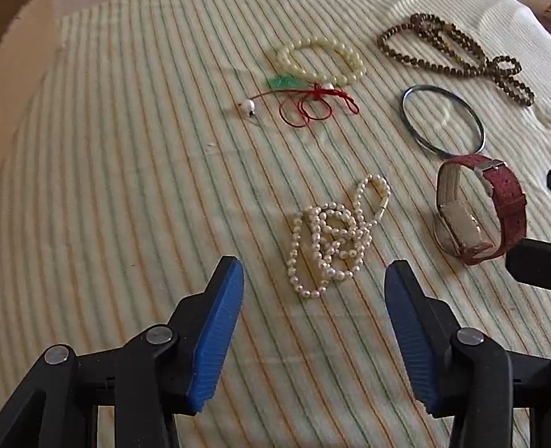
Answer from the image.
Operator: Estimate the camera's range to the spot at pixel 126,445. Give it in mm. Reply in plain English.
Robot: 50 millimeters or so.
Operator: Depth of the spot at pixel 127,280 from the viewer in mm? Reply in plain English.
Robot: Close to 164 millimeters.
Operator: Is it the spot at pixel 299,180 or the spot at pixel 504,389 that's closer to the camera? Reply in plain English.
Robot: The nearer one is the spot at pixel 504,389.
